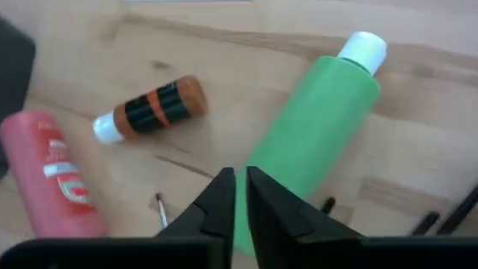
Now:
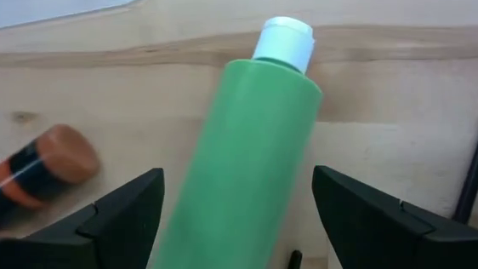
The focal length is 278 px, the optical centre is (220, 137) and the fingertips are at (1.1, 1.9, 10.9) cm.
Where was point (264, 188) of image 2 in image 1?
[323, 141]
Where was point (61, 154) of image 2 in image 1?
[192, 94]
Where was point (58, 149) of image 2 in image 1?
[191, 90]
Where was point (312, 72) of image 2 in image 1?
[379, 76]
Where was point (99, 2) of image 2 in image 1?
out of view
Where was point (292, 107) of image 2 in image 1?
[356, 95]
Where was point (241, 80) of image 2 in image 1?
[325, 71]
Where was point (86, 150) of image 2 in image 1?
[203, 96]
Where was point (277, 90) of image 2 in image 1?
[349, 81]
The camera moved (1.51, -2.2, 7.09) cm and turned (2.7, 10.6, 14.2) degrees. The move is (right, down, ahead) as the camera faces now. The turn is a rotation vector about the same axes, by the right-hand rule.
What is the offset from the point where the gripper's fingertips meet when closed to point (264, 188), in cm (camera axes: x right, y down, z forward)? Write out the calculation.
Same point in image 1: (323, 141)
Lens distortion: small
With the camera's turn undone = (323, 141) rotated by (-2.7, -10.6, -14.2) degrees = (268, 135)
Disparity in y = 135 − 188 = -53 px
Pixels from centre = 135 − 137 = -2 px
Depth = (focal length × move down − pixels from centre × move ahead) / disparity = (278 × (-2.2) − (-2) × 7.09) / (-53) = (-611.6 − (-14.18)) / (-53) = -597.42 / (-53) = 11.3 cm
Right of the camera = (x − centre x) × depth / focal length = (264 − 220) × 11.3 / 278 = 1.8 cm
Down from the camera = (y − centre y) × depth / focal length = (188 − 137) × 11.3 / 278 = 2.1 cm
Offset = (right, down, depth) − fingertips = (1.8, 2.1, 11.3) − (1.1, 1.9, 10.9) = (0.7, 0.2, 0.4) cm
Is that point where the fingertips would close? yes
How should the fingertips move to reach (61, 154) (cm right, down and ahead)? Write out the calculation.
Same point in image 1: (192, 94)
Lens distortion: small
With the camera's turn undone = (192, 94) rotated by (-2.7, -10.6, -14.2) degrees = (131, 121)
Disparity in x = 131 − 61 = 70 px
Pixels from centre = 131 − 220 = -89 px
Depth = (focal length × move right − pixels from centre × move ahead) / disparity = (278 × 1.51 − (-89) × 7.09) / 70 = (419.78 − (-631.01)) / 70 = 1050.79 / 70 = 15.0 cm
Right of the camera = (x − centre x) × depth / focal length = (61 − 220) × 15.0 / 278 = -8.6 cm
Down from the camera = (y − centre y) × depth / focal length = (154 − 137) × 15.0 / 278 = 0.9 cm
Offset = (right, down, depth) − fingertips = (-8.6, 0.9, 15.0) − (1.1, 1.9, 10.9) = (-9.7, -1.0, 4.1) cm
Is that point where the fingertips would close? no
